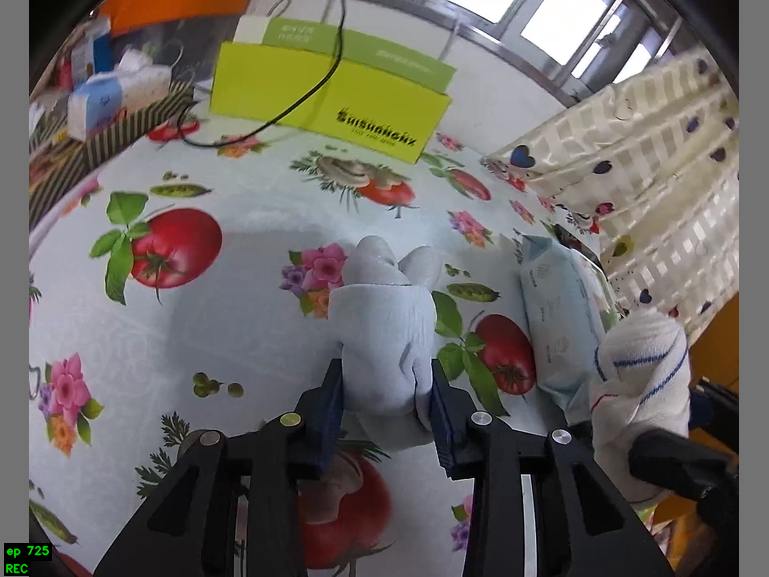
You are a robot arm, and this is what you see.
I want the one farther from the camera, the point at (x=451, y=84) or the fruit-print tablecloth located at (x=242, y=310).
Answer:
the point at (x=451, y=84)
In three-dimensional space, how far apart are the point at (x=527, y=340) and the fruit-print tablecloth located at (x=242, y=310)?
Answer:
21.2 cm
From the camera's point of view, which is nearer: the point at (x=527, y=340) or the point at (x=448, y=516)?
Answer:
the point at (x=448, y=516)
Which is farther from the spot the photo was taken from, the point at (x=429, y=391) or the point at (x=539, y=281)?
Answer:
the point at (x=539, y=281)
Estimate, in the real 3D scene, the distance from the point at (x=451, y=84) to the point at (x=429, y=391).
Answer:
47.7 cm
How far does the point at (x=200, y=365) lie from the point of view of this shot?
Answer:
10.7 cm
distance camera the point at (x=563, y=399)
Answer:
14.9 cm
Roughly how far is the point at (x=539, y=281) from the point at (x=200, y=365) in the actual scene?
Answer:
25.0 cm
